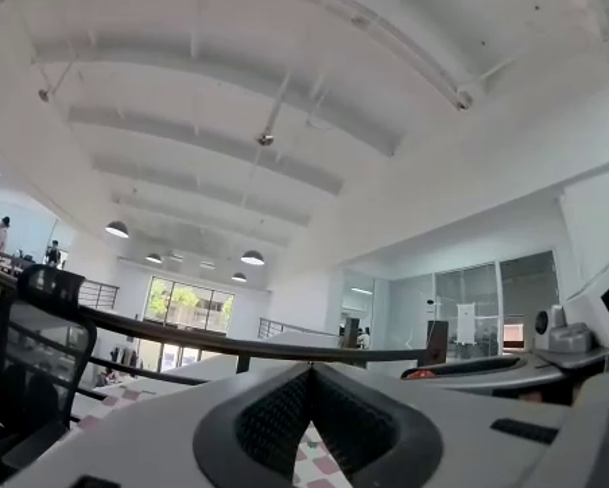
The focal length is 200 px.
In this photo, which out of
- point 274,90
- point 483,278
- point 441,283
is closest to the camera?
point 274,90

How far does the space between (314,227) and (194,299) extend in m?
4.730

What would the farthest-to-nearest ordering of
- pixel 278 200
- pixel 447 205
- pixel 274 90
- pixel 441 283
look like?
1. pixel 278 200
2. pixel 441 283
3. pixel 274 90
4. pixel 447 205

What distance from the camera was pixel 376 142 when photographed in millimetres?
2671

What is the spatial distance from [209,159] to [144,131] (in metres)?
1.329

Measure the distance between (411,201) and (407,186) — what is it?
23.9cm

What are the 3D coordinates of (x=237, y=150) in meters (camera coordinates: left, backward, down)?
(1.196, -3.476, -1.703)

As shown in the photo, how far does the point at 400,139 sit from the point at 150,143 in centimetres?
452.3

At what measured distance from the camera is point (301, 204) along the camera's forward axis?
4.885 m

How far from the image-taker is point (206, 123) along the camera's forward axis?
3.006 m

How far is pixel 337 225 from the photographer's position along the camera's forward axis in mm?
3879

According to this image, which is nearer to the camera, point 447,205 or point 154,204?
point 447,205

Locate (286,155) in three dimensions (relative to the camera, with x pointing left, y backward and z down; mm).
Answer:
(328, -3551, -1590)

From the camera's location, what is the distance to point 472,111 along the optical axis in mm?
1636

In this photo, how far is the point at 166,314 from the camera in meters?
5.867

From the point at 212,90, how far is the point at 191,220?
156.38 inches

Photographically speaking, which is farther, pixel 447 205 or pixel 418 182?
pixel 418 182

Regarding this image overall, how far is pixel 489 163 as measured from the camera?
1.434 m

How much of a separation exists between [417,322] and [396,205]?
106.15 inches

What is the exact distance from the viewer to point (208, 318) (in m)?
6.193

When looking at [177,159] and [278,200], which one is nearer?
[177,159]

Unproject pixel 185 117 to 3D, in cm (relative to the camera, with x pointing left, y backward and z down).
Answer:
(197.3, -290.1, -213.7)

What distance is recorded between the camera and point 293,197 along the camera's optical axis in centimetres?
465.4
